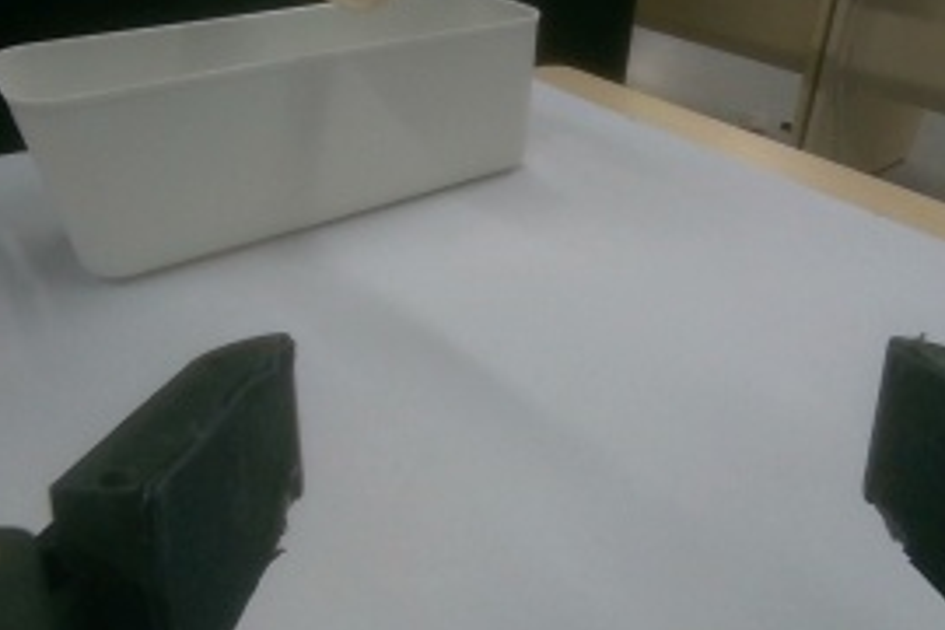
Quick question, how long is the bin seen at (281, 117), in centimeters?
I make the bin seen at (281, 117) about 25.2 cm.
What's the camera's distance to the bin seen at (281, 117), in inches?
Looks like 14.6 in.
